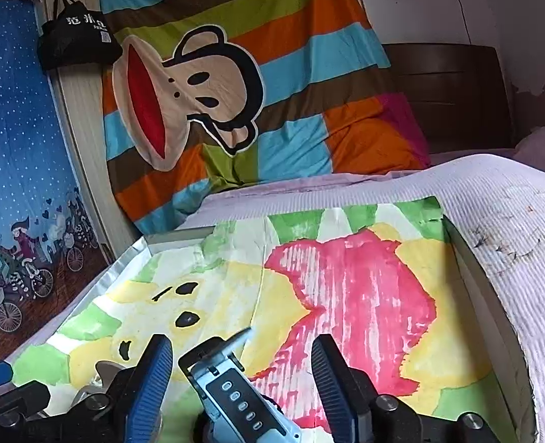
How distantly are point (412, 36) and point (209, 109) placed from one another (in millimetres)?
1058

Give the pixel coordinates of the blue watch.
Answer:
(246, 420)

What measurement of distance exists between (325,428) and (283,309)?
11.6 cm

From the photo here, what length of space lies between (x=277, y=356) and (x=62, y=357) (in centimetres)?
19.0

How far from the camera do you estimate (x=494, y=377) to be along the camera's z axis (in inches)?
5.81

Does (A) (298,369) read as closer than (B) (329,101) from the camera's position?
Yes

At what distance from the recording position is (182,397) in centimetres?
18.4

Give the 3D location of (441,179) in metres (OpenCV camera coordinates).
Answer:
(0.216, -0.059, 0.357)

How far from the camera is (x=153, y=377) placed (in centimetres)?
8.5

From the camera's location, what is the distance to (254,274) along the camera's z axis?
302 mm

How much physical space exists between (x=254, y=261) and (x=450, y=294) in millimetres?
190

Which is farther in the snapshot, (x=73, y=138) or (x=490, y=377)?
(x=73, y=138)

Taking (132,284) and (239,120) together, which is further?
(239,120)

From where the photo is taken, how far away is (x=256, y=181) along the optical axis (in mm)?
1145

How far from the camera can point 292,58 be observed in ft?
4.112

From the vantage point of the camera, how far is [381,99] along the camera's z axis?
3.930 ft

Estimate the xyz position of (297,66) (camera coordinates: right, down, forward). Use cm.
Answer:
(12.3, -67.9, 124.7)

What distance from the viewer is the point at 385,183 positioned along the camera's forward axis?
41.5 centimetres
